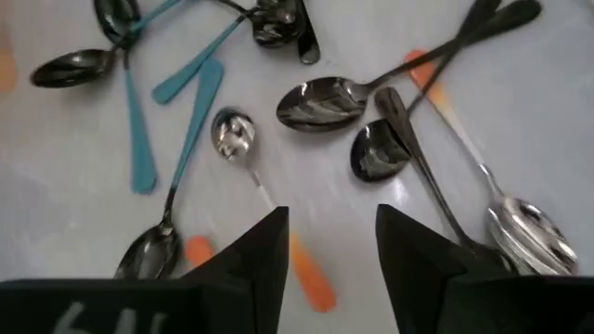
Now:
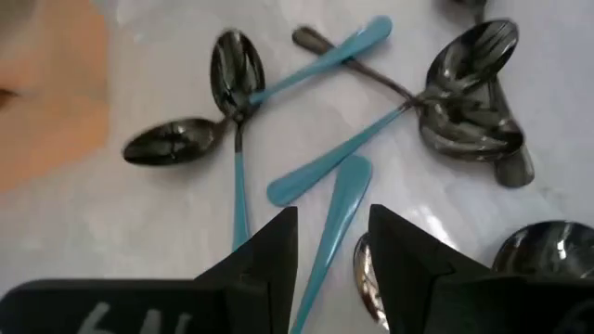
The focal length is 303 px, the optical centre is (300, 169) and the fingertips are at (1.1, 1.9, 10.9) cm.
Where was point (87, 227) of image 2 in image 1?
[12, 154]
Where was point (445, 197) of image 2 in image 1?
[270, 77]
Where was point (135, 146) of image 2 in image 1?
[41, 73]
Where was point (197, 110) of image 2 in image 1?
[91, 45]
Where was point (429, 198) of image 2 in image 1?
[260, 79]
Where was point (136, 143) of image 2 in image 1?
[41, 71]
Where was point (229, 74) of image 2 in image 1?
[109, 9]
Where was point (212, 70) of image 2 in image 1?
[96, 7]
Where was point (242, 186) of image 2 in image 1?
[133, 95]
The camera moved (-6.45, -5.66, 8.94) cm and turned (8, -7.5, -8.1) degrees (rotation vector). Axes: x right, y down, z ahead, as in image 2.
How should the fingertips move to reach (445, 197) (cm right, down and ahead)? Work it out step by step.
In image 1: (270, 77)
Lens distortion: small
Corrected for the turn = (270, 77) rotated by (-8, 7.5, 8.1) degrees = (320, 121)
Disparity in x = 320 - 445 = -125 px
Pixels from centre = 320 - 300 = 20 px
Depth = (focal length * move right - pixels from centre * move ahead) / disparity = (303 * (-6.45) - 20 * 8.94) / (-125) = (-1954.35 - 178.8) / (-125) = -2133.15 / (-125) = 17.1 cm
Right of the camera = (x - centre x) * depth / focal length = (445 - 300) * 17.1 / 303 = 8.2 cm
Down from the camera = (y - centre y) * depth / focal length = (197 - 169) * 17.1 / 303 = 1.6 cm
Offset = (right, down, depth) - fingertips = (8.2, 1.6, 17.1) - (1.1, 1.9, 10.9) = (7.1, -0.3, 6.2) cm
Would closing now pinch that exact spot? no
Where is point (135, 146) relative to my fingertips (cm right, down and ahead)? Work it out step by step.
In image 1: (41, 73)
Lens distortion: small
Corrected for the turn = (41, 73) rotated by (-8, 7.5, 8.1) degrees = (122, 96)
Disparity in y = 96 - 146 = -50 px
Pixels from centre = 96 - 169 = -73 px
Depth = (focal length * move down - pixels from centre * move ahead) / disparity = (303 * (-5.66) - (-73) * 8.94) / (-50) = (-1714.98 - (-652.62)) / (-50) = -1062.36 / (-50) = 21.2 cm
Right of the camera = (x - centre x) * depth / focal length = (135 - 300) * 21.2 / 303 = -11.5 cm
Down from the camera = (y - centre y) * depth / focal length = (146 - 169) * 21.2 / 303 = -1.6 cm
Offset = (right, down, depth) - fingertips = (-11.5, -1.6, 21.2) - (1.1, 1.9, 10.9) = (-12.6, -3.5, 10.3) cm
Would closing now pinch that exact spot? no
